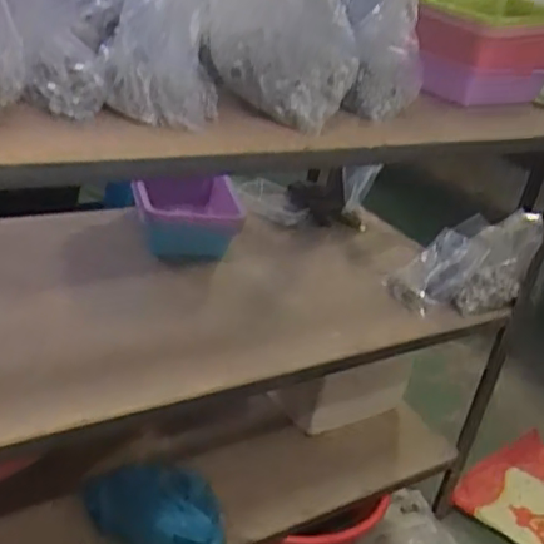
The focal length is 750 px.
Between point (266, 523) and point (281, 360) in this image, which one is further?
point (266, 523)

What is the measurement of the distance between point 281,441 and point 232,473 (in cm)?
13.9

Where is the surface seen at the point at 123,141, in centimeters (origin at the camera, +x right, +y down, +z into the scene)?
(-16.8, -14.8, 85.2)

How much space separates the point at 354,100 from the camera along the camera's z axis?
1.106 metres

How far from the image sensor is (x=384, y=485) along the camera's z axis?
60.44 inches

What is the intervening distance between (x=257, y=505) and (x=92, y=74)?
0.876 meters

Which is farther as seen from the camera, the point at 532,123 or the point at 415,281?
the point at 415,281

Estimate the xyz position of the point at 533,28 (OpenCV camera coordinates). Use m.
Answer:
(0.400, -0.373, 1.158)

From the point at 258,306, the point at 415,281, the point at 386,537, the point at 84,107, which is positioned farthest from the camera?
the point at 386,537

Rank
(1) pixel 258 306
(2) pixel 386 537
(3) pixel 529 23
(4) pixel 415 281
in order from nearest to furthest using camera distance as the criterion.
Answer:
1. (3) pixel 529 23
2. (1) pixel 258 306
3. (4) pixel 415 281
4. (2) pixel 386 537

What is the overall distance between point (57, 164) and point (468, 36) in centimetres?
68.0

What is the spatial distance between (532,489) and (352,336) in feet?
2.836

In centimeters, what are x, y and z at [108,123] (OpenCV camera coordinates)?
(-19.3, -17.5, 88.8)

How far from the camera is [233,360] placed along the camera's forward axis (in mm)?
1133

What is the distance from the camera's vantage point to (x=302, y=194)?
5.442 ft

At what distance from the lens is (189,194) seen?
1.450 meters

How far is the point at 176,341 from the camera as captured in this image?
3.806ft

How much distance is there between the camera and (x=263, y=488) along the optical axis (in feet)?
4.901

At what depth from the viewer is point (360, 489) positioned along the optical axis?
1523 millimetres

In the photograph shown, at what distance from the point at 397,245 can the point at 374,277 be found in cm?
19.3

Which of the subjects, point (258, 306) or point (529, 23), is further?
point (258, 306)

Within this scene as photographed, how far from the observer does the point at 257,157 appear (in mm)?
909

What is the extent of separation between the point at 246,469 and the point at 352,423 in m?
0.271
